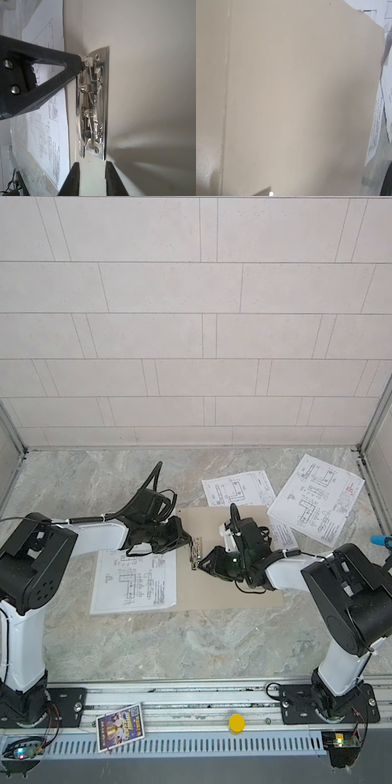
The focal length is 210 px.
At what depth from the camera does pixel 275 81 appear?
0.107m

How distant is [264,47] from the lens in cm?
9.7

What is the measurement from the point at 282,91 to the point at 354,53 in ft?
0.337

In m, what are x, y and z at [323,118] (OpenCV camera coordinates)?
(0.019, 0.014, 0.161)

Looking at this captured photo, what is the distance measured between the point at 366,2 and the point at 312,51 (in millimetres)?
99

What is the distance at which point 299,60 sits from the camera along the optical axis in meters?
0.124

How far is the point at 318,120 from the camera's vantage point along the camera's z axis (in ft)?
0.505

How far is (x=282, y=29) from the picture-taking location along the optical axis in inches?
4.23

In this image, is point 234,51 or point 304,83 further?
point 304,83

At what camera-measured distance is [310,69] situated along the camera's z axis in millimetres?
136

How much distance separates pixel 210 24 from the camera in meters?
0.071

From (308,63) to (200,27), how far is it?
0.076 metres

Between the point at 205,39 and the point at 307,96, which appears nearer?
the point at 205,39

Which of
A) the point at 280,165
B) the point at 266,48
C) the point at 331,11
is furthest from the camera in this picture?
the point at 331,11

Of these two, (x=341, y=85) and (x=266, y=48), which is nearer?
(x=266, y=48)

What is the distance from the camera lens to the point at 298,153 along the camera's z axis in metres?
0.138

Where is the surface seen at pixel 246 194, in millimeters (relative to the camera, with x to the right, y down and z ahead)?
(-23, 45, 102)

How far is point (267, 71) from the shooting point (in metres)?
0.101

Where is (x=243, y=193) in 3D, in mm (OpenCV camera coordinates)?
(-25, 44, 100)

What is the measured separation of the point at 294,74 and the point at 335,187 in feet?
0.430

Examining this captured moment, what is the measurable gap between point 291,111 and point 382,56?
19.1 centimetres

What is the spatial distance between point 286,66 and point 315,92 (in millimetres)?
36

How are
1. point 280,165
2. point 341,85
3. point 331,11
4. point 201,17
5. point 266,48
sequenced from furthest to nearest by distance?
1. point 341,85
2. point 331,11
3. point 280,165
4. point 266,48
5. point 201,17
